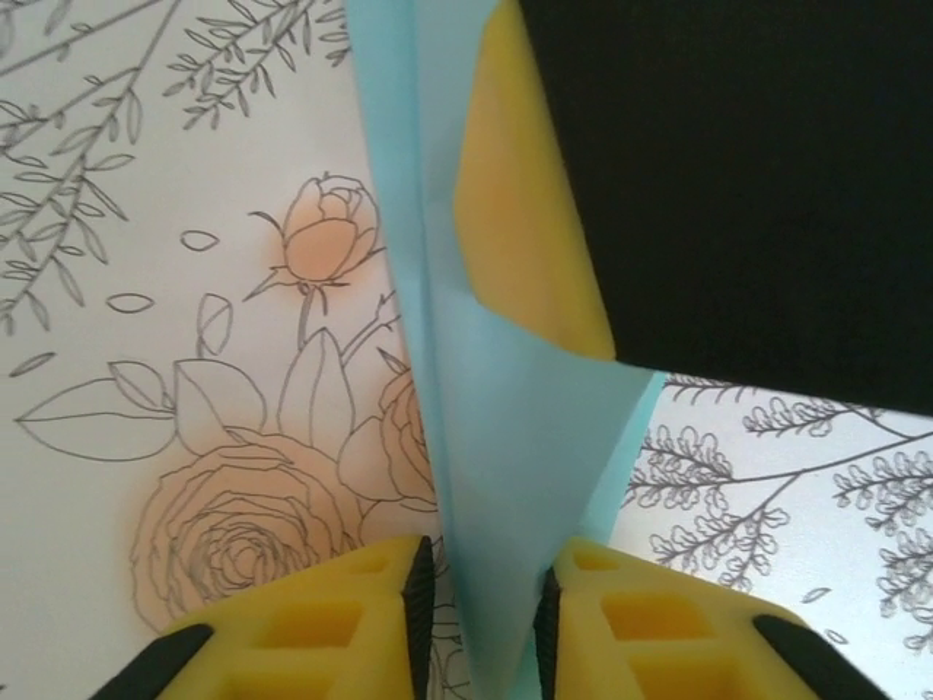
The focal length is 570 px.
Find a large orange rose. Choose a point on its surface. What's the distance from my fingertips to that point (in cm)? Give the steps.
Where the fingertips would meet: at (482, 558), depth ≈ 9.4 cm
Large orange rose: at (260, 509), depth ≈ 9.5 cm
Ahead = object depth − fingertip depth = 9.5 − 9.4 = 0.1 cm
Right of the fingertips ≈ -3.7 cm
Down from the fingertips ≈ -0.8 cm
Total distance = √(ahead² + right² + down²) = √(0.1² + (-3.7)² + (-0.8)²) = 3.8 cm
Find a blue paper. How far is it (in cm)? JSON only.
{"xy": [526, 419], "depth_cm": 9.1}
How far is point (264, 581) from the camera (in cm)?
9.4
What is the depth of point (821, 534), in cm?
9.8
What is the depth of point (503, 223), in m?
0.06
